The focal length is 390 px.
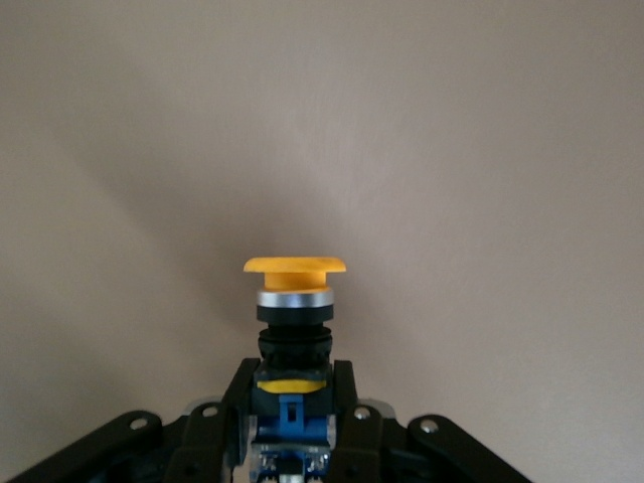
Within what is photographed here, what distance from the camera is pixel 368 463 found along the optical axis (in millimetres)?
90

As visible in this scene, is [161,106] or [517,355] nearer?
[161,106]

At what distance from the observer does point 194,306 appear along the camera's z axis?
27.3 centimetres

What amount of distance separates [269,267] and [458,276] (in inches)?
7.03

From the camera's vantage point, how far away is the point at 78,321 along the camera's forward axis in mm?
272

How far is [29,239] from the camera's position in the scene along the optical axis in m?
0.26

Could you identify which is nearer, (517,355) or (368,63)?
(368,63)

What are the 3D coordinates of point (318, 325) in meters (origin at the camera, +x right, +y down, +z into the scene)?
(-0.002, 0.030, 0.142)

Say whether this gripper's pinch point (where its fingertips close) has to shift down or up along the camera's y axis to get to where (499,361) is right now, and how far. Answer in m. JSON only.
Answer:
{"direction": "down", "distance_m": 0.028}

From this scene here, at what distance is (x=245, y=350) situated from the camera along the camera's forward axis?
0.28 m

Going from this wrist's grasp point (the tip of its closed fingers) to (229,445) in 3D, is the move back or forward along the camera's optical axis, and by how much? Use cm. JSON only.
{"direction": "back", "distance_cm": 4.9}

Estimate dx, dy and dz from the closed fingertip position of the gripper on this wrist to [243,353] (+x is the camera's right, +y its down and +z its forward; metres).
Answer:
(-0.048, 0.019, 0.115)

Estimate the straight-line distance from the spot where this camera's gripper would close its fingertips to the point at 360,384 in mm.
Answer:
134

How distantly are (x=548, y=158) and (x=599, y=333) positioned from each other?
13.6cm

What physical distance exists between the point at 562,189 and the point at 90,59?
1.084ft

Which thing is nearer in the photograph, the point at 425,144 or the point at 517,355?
the point at 425,144

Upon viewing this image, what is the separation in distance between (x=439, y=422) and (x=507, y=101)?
0.23 m

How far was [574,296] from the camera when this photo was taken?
28.1cm

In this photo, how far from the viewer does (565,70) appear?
0.26 meters

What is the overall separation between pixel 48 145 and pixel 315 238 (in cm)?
18.8

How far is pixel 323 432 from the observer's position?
0.412 ft

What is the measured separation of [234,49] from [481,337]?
262 millimetres

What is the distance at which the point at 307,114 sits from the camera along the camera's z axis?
25.9 centimetres

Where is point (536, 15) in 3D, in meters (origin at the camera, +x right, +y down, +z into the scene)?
(0.141, -0.151, 0.255)

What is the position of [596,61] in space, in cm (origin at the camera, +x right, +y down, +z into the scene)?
(18.3, -12.2, 26.0)
